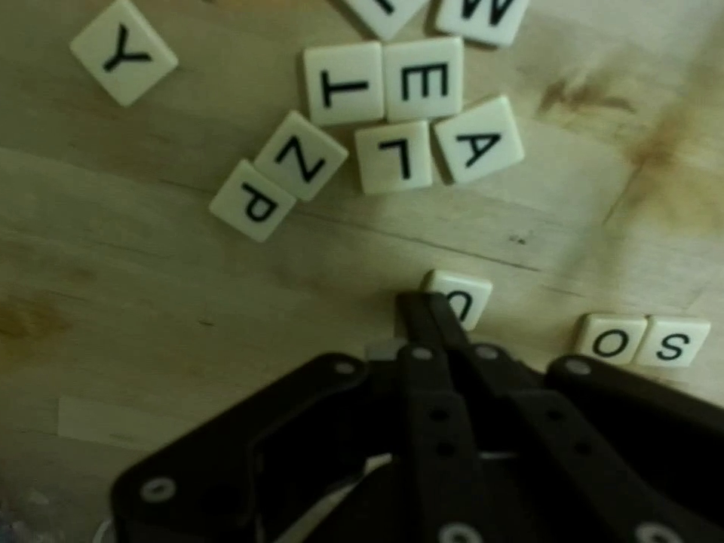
Compute the depth of the half-covered tile at (467,295) in camera coordinates.
Answer: Looking through the camera, the half-covered tile at (467,295) is about 17.6 cm away.
At what distance from the camera does the counter at (148,302) appear?
Answer: Relative to the camera, the counter at (148,302) sits at a depth of 17.3 cm.
Depth to the surface at (548,151), please.
Answer: Looking through the camera, the surface at (548,151) is about 15.2 cm away.
